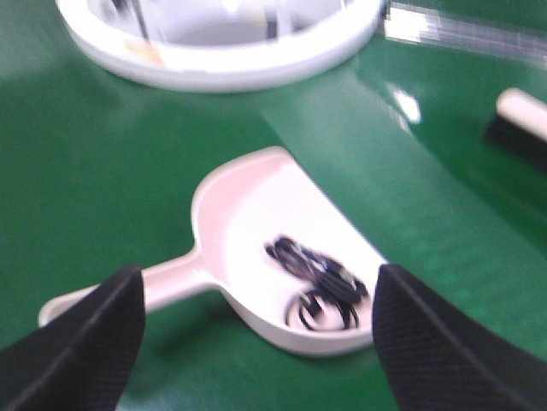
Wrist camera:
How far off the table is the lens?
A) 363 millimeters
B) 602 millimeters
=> A)
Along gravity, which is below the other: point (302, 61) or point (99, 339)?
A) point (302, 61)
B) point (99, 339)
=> A)
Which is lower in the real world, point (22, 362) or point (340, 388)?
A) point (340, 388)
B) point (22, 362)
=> A)
